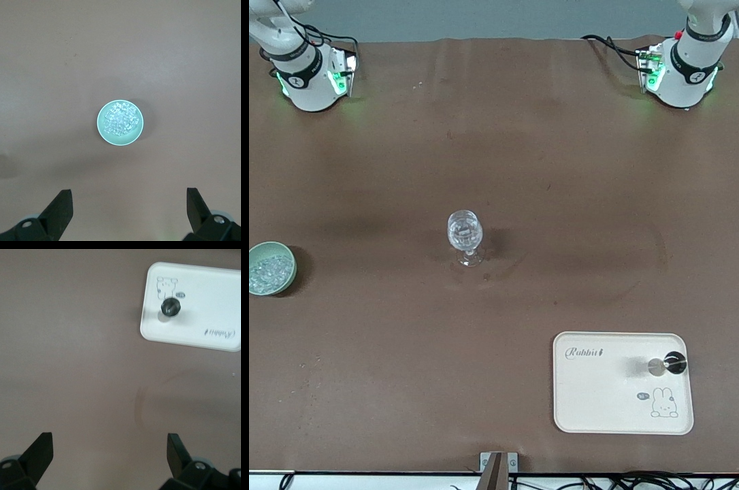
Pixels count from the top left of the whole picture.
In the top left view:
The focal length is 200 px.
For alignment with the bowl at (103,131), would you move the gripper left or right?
left
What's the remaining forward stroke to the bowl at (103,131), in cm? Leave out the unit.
41.1
